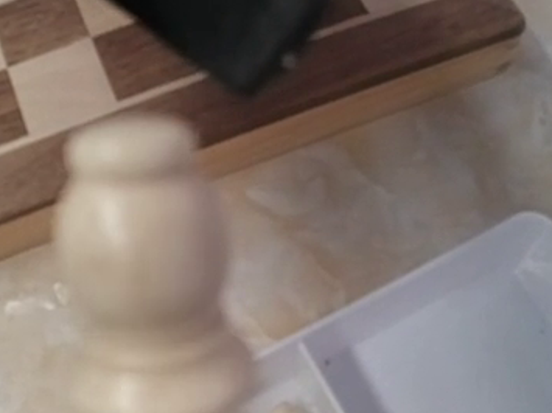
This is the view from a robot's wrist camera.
Looking through the camera, point (248, 90) is about 3.1 inches away.
Measured point to point, point (330, 148) and point (367, 30) are 1.7 inches apart.
The distance from the camera to point (38, 249) is 10.2 inches.
Point (5, 263) has a depth from the camera of 10.1 inches.
